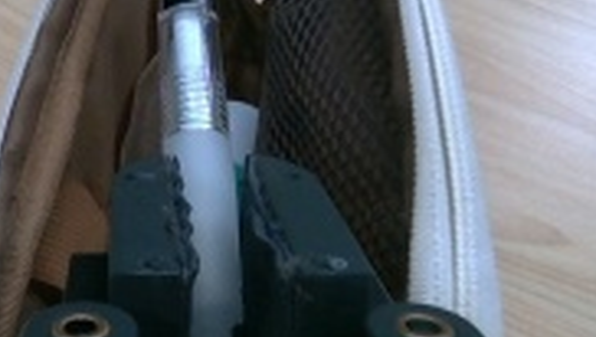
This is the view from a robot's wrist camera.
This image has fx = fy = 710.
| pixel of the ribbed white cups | not found |
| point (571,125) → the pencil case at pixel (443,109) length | 6.7 inches |
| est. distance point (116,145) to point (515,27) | 8.1 inches |
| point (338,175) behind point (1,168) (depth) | 2.0 inches |
